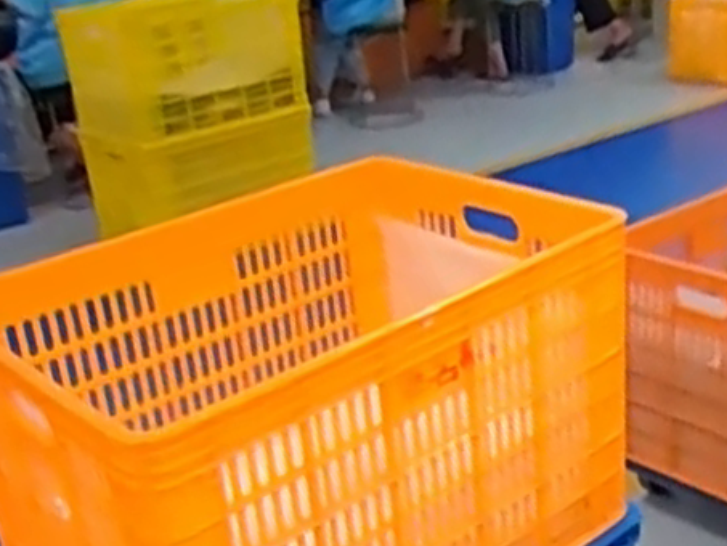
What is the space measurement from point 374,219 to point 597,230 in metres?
0.410

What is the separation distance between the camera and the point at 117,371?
4.488ft

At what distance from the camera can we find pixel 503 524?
122.7cm

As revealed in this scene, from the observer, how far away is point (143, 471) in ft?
3.029

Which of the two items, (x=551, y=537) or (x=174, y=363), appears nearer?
(x=551, y=537)

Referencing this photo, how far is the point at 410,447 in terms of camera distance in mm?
1099

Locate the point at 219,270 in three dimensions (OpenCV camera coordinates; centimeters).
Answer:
(-17.8, -0.2, 140.1)

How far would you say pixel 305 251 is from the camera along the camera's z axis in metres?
1.496

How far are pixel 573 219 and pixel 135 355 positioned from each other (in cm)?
56.2

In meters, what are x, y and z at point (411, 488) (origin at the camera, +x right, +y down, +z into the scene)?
(0.048, 0.216, 1.111)

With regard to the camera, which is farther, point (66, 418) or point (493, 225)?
point (493, 225)

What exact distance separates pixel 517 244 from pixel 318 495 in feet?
1.657

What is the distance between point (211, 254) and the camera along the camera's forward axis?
1.389 m

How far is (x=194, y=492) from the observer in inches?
36.88

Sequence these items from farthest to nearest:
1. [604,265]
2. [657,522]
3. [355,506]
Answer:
[657,522] > [604,265] > [355,506]

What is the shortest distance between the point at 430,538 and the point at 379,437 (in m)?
0.147

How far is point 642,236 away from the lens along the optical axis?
6.376ft

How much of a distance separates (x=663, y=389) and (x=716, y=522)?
12.28 inches

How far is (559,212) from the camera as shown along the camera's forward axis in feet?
4.513

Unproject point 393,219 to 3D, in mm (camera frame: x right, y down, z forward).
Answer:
(42, -72, 1528)

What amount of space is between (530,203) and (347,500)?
497mm

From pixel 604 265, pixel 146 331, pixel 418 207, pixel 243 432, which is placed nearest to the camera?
pixel 243 432

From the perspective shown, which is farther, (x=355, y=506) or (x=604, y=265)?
(x=604, y=265)
